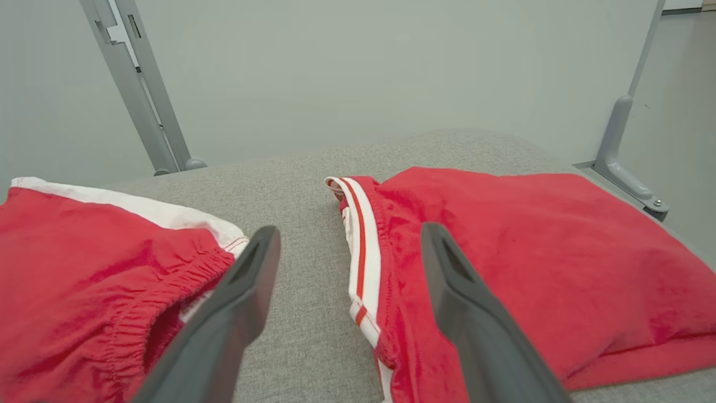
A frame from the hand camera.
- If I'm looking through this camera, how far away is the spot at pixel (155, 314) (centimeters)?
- 15.6 cm
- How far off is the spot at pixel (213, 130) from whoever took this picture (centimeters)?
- 66.9 cm
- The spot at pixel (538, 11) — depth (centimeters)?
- 67.3 cm
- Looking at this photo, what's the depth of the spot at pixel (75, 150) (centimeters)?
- 62.1 cm
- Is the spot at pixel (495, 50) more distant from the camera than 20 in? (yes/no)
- Yes
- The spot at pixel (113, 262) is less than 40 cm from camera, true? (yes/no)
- Yes
